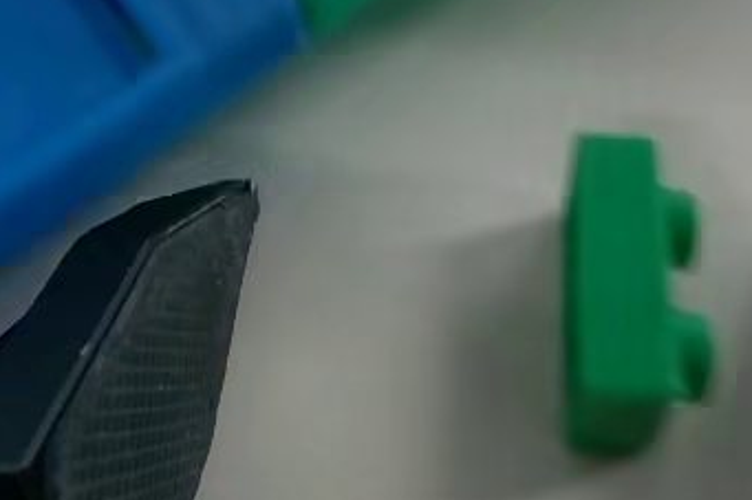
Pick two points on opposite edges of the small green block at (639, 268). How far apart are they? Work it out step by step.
Real span ≈ 3.4 cm
Edges: (639, 137), (639, 450)
Span in pixels = 450 - 137 = 313 px
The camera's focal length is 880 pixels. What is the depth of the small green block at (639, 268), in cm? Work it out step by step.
Depth = focal length * real span / span in pixels = 880 * 3.4 / 313 = 9.6 cm
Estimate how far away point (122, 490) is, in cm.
6.4
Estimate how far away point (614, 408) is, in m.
0.084
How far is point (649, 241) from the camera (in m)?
0.092
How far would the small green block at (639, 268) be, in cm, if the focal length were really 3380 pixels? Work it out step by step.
Depth = focal length * real span / span in pixels = 3380 * 3.4 / 313 = 36.7 cm
